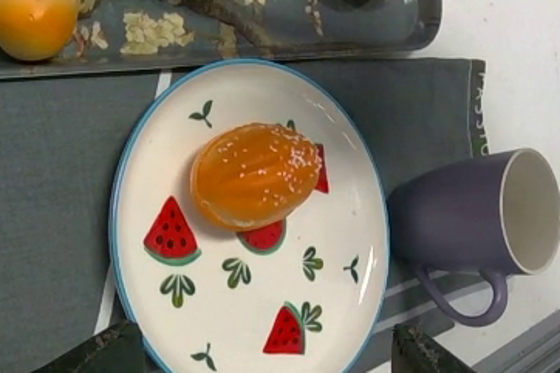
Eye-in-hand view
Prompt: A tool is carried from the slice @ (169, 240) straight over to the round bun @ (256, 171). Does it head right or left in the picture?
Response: right

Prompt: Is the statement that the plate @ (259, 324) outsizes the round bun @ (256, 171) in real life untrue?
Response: no

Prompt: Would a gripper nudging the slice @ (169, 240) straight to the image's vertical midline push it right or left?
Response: right

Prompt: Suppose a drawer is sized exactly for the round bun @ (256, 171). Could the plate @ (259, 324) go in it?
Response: no

